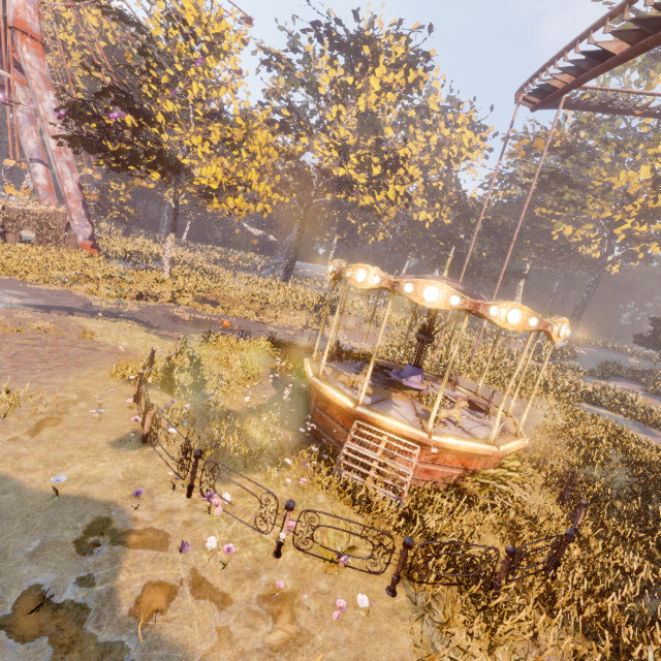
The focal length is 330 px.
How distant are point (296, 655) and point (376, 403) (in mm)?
6413

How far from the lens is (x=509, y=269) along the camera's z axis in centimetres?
4656

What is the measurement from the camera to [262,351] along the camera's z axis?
1472 centimetres

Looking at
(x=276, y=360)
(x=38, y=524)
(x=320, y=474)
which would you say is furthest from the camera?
(x=276, y=360)

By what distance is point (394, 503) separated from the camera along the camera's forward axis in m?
7.60

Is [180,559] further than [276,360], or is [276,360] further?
[276,360]

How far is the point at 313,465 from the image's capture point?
8859 mm

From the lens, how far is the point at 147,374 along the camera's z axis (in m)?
10.1

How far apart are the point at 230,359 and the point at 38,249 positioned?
25.1 meters

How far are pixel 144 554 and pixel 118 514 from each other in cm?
95

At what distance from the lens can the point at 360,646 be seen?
14.9 ft

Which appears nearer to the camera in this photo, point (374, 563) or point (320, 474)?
point (374, 563)

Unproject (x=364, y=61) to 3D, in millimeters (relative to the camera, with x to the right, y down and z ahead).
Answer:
(3326, -26661, 32750)

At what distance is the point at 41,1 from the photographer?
85.8 ft

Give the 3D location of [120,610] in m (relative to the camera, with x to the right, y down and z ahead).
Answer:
(-2.67, 3.56, 4.20)

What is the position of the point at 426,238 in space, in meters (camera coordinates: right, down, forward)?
(17.12, -16.56, 59.22)

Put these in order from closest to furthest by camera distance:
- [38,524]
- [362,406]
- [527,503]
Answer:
1. [38,524]
2. [362,406]
3. [527,503]

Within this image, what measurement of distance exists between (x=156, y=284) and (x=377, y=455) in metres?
22.3

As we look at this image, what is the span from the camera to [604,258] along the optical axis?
41.5 metres

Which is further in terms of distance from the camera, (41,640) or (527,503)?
(527,503)

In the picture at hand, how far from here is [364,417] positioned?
888cm

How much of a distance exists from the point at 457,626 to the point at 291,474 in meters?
4.33

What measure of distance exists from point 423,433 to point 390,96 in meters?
41.1
